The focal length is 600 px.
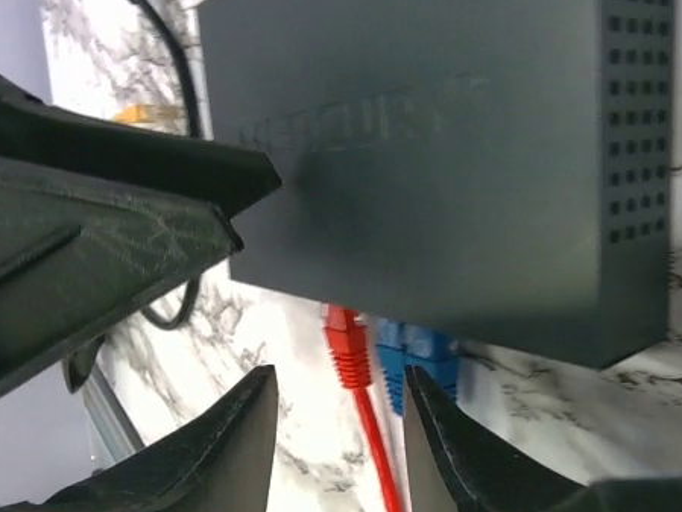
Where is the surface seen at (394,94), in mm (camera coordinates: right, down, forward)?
(12, -36, 138)

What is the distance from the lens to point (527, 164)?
11.0 centimetres

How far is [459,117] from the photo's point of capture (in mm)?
122

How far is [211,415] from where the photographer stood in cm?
10.8

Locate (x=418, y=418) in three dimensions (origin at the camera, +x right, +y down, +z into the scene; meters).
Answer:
(0.014, 0.030, 0.106)

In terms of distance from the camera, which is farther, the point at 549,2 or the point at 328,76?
the point at 328,76

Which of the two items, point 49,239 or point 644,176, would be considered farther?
point 49,239

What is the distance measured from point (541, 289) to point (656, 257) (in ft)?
0.076

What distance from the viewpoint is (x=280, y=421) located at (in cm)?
27.7

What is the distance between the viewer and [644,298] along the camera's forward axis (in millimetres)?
109

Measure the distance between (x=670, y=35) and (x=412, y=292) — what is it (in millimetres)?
73

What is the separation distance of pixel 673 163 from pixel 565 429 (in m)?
0.067

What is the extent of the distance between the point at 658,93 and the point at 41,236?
135mm

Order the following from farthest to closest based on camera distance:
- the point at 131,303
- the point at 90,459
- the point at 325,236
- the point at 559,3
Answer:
the point at 90,459, the point at 325,236, the point at 131,303, the point at 559,3

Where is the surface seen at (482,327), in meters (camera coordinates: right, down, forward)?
(0.030, 0.015, 0.125)

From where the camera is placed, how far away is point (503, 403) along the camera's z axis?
157 millimetres

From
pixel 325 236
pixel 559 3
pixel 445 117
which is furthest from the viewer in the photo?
pixel 325 236

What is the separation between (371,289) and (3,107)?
0.396 ft

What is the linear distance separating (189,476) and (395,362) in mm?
93

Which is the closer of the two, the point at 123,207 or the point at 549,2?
the point at 549,2

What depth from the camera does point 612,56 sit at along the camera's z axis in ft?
0.324

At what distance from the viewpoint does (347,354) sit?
0.623ft

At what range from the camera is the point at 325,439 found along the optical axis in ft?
0.797
